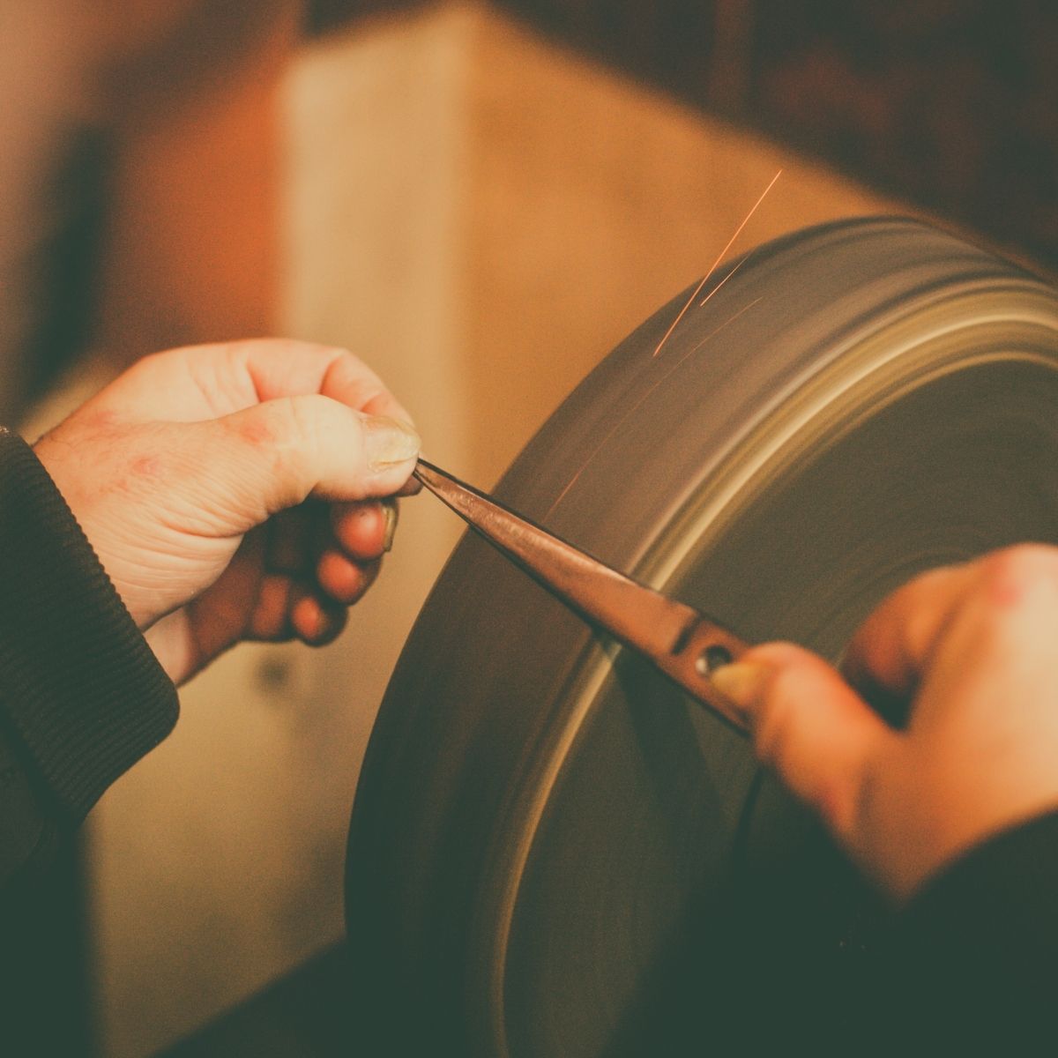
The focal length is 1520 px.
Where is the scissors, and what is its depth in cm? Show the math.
Position in the image: (601, 592)
Edge pixels: (417, 465), (744, 723)
Size in the image = √((744 − 417)² + (723 − 465)²) = 417 px
Physical size ≈ 11.5 cm
Distance = focal length × physical size / size in the image = 1520 × 11.5 / 417 = 41.9 cm
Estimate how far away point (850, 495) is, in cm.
46.2
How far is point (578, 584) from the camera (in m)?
0.42
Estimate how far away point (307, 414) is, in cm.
48.9
